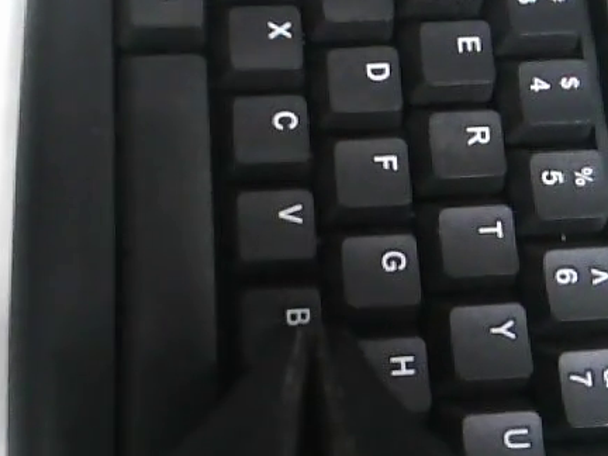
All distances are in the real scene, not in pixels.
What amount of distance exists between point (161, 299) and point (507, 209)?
0.220 feet

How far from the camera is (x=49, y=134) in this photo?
135 mm

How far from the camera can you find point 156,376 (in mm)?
124

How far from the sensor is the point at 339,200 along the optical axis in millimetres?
131

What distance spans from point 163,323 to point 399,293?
0.142 ft

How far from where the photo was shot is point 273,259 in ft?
0.420

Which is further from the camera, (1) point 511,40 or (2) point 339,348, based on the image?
(1) point 511,40

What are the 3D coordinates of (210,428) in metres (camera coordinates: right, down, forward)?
(-0.011, 0.024, 0.083)

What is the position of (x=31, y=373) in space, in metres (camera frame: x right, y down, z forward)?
(-0.050, 0.027, 0.128)

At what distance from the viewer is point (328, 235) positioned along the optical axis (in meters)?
0.131

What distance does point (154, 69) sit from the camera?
134mm

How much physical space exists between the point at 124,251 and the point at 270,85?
43mm

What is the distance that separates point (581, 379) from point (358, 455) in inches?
2.69

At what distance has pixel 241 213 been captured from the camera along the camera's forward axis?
129 mm

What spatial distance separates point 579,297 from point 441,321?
0.026 metres

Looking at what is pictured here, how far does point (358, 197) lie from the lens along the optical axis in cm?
13.1

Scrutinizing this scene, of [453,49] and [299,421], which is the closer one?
[299,421]

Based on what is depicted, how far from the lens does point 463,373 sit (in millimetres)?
126

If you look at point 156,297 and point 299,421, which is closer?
point 299,421

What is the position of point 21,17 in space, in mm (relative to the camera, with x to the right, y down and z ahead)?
(-62, -46, 154)

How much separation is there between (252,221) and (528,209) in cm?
5.3
